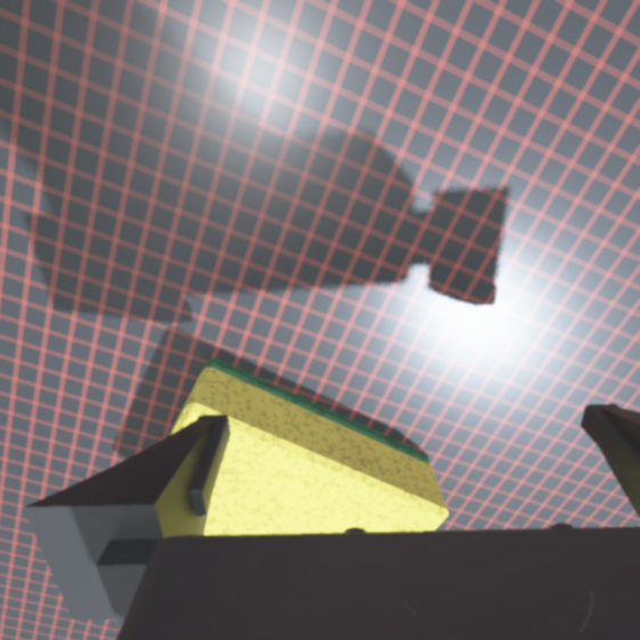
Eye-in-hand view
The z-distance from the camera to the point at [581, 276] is 0.148 m.
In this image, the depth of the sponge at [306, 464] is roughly 0.140 m.
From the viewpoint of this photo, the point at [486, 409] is 0.171 m away.
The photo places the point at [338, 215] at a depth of 0.138 m.
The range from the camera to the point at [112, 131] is 0.126 m.
